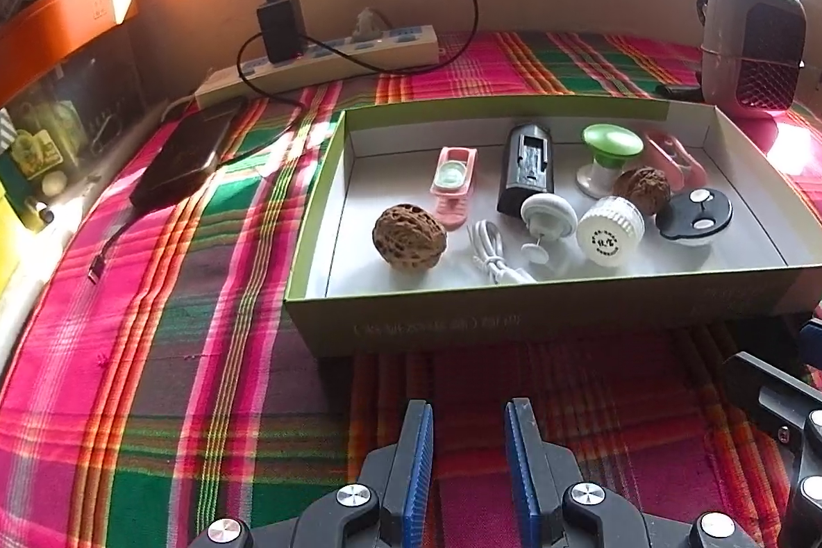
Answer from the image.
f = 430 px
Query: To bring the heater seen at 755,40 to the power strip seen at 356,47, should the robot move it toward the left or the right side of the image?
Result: Left.
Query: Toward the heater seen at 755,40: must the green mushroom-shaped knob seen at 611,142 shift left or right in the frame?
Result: Right.
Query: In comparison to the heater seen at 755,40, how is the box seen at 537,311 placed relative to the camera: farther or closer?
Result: Closer.
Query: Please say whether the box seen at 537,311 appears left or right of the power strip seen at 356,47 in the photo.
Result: Right.
